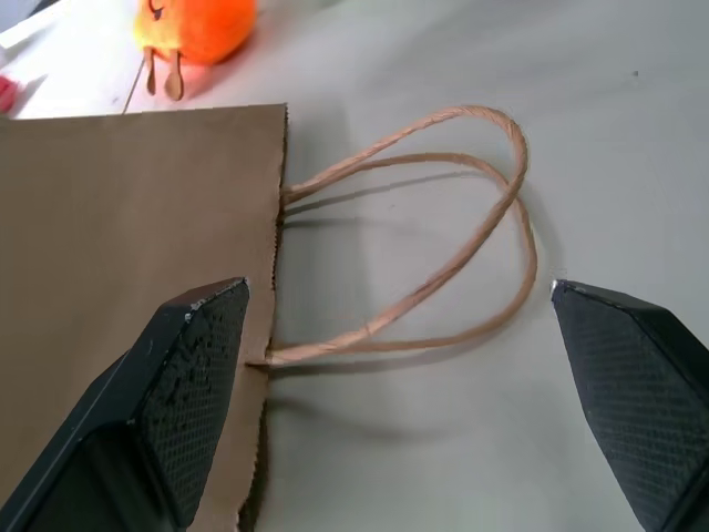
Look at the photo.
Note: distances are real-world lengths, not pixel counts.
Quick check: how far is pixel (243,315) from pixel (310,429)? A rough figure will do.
5 cm

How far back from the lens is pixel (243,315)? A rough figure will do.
10 cm

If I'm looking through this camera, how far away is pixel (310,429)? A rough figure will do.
13 cm

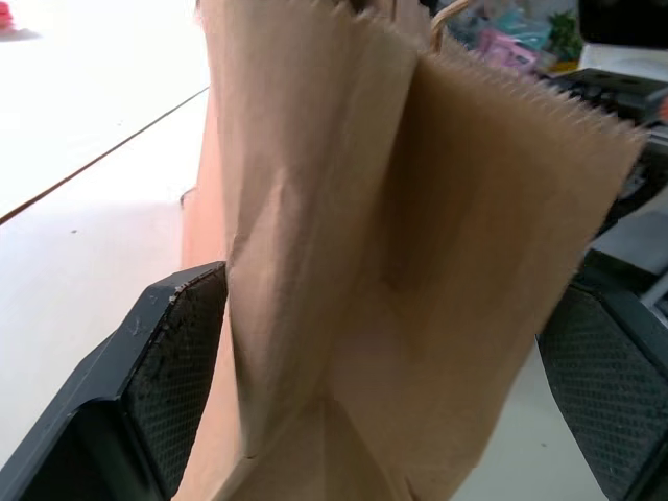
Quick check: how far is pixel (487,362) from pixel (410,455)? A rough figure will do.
3 cm

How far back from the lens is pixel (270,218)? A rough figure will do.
6 cm

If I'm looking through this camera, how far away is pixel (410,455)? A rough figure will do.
9 cm

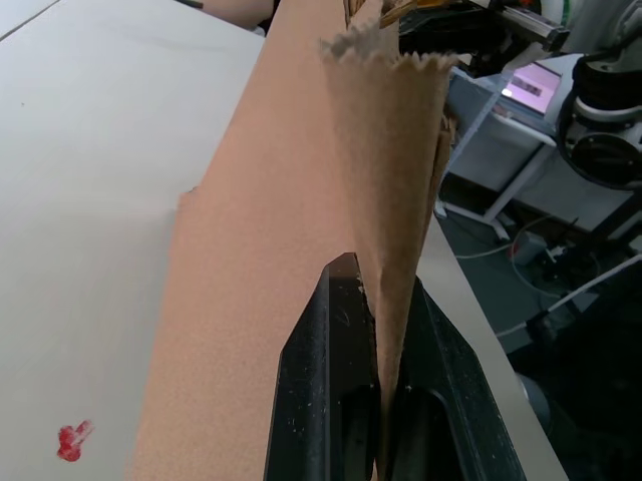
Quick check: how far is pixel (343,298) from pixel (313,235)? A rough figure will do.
4 cm

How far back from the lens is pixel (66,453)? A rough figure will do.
14 cm

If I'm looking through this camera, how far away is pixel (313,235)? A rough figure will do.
11 cm

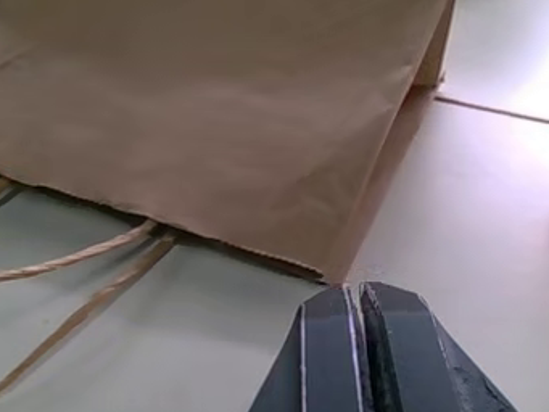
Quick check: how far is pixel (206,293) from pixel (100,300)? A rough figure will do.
3 cm

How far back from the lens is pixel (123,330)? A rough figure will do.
18 cm

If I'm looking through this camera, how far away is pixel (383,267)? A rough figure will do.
20 cm

